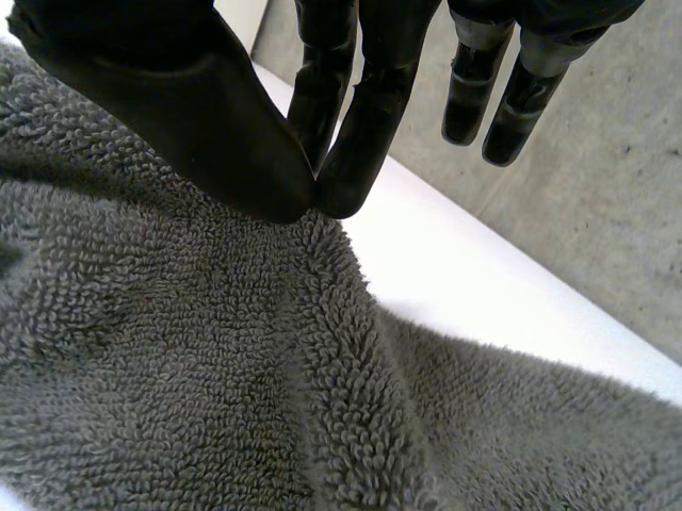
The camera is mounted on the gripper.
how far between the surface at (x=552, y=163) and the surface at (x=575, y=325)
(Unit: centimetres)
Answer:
19.7 centimetres
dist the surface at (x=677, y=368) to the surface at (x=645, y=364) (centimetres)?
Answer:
4.8 centimetres
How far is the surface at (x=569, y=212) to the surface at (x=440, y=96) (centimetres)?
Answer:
23.2 centimetres
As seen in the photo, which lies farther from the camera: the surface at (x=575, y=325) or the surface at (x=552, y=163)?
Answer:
the surface at (x=552, y=163)
